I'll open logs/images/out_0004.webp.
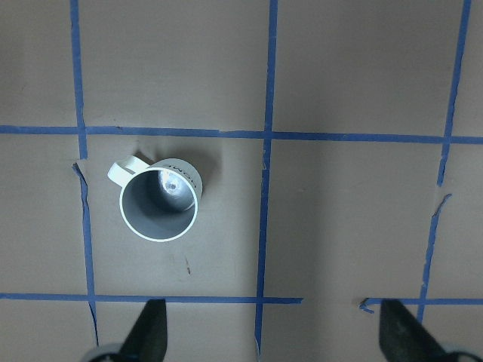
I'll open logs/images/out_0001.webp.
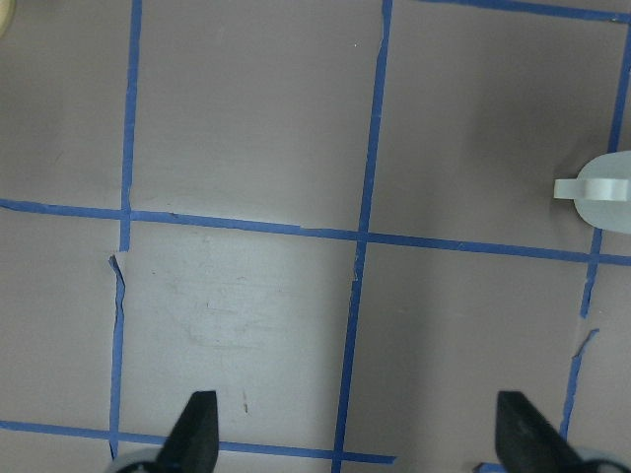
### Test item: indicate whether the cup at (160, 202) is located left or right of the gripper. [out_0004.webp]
left

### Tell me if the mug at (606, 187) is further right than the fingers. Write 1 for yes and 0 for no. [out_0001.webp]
1

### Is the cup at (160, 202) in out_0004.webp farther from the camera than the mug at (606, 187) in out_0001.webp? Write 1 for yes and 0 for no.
1

